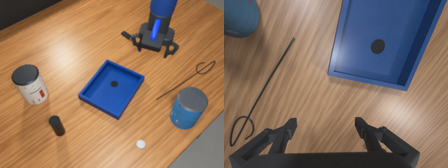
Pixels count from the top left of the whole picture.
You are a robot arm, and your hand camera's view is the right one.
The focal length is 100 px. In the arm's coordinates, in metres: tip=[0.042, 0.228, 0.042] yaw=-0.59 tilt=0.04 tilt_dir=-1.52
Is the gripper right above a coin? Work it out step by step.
Coin: at (378, 46)
Where the gripper would land: (324, 98)
Gap right in the picture: about 0.091 m
Gap up in the picture: about 0.093 m
Picture right, in the arm's axes = (cos(yaw), sin(yaw)) = (cos(-0.59), sin(-0.59)) = (0.831, -0.556)
Picture up, in the arm's axes = (-sin(yaw), cos(yaw)) = (0.556, 0.831)
Move = gap right * picture right + gap up * picture up = 0.091 * (0.831, -0.556) + 0.093 * (0.556, 0.831) = (0.127, 0.027) m
Target = tip + move = (0.042, 0.228) + (0.127, 0.027) = (0.169, 0.255) m
Length of the move = sqrt(0.127^2 + 0.027^2) = 0.130 m
Lined up (within 0.02 m)? 0.130 >= 0.02, so no
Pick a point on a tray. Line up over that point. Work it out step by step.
Tray: at (388, 25)
Where the gripper would land: (324, 98)
Gap right in the picture: about 0.104 m
Gap up in the picture: about 0.125 m
Picture right, in the arm's axes = (cos(yaw), sin(yaw)) = (cos(-0.59), sin(-0.59)) = (0.831, -0.556)
Picture up, in the arm's axes = (-sin(yaw), cos(yaw)) = (0.556, 0.831)
Move = gap right * picture right + gap up * picture up = 0.104 * (0.831, -0.556) + 0.125 * (0.556, 0.831) = (0.156, 0.046) m
Target = tip + move = (0.042, 0.228) + (0.156, 0.046) = (0.198, 0.274) m
Length of the move = sqrt(0.156^2 + 0.046^2) = 0.163 m
Lined up before moving (within 0.02 m)? 0.163 >= 0.02, so no
